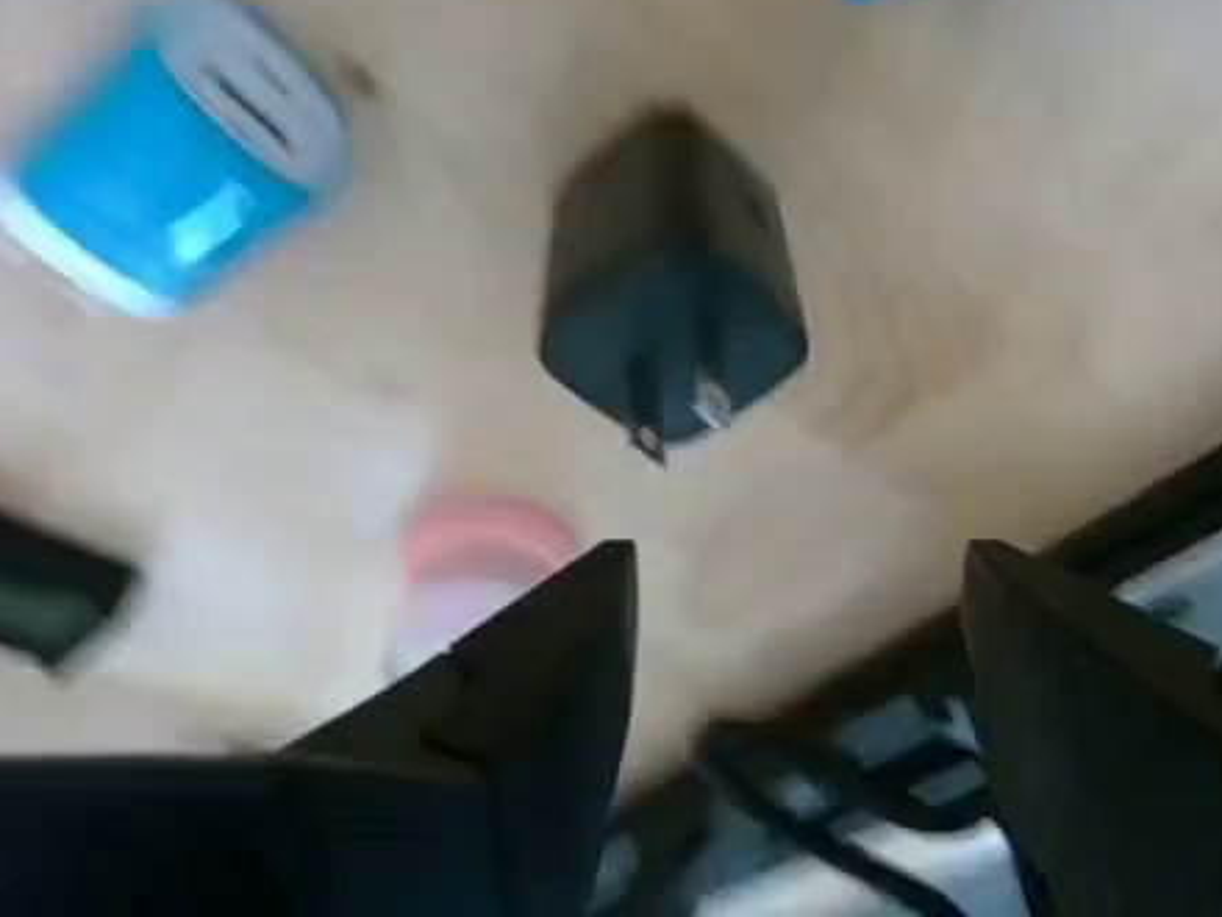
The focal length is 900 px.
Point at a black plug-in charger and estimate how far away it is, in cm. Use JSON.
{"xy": [667, 279], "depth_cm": 11.9}
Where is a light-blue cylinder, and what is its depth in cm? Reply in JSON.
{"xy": [168, 154], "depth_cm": 11.4}
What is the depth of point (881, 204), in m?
0.155
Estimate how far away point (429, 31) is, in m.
0.130
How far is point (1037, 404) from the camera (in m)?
0.191
